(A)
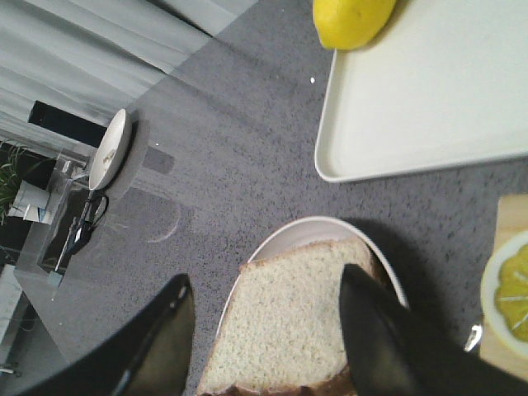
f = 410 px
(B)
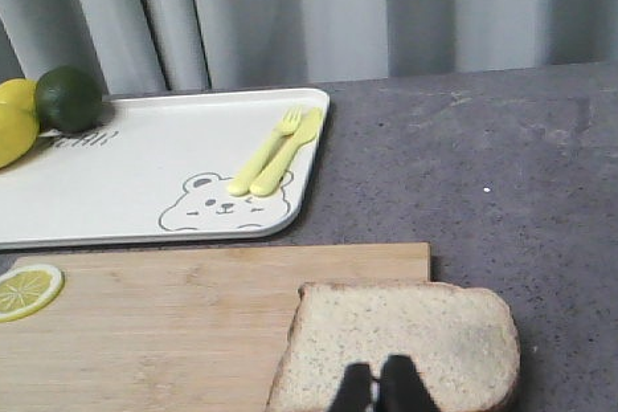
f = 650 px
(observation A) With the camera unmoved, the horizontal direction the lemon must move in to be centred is left.
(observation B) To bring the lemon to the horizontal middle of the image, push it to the right.
